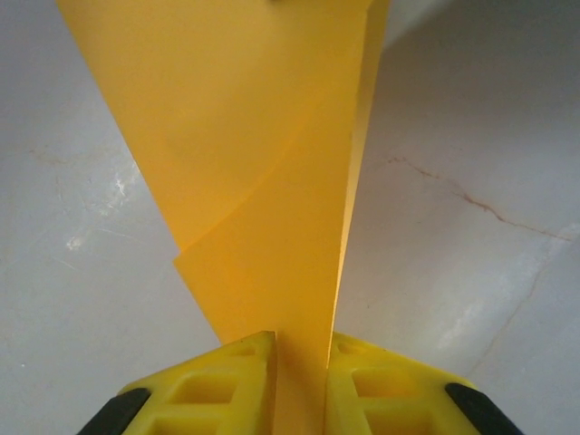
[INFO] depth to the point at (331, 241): 11.0 cm
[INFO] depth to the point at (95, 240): 12.3 cm
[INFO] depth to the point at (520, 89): 10.3 cm
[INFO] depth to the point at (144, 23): 11.8 cm
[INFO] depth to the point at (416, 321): 10.7 cm
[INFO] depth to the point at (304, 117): 11.2 cm
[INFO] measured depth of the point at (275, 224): 11.1 cm
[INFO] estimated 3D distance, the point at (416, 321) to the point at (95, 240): 10.9 cm
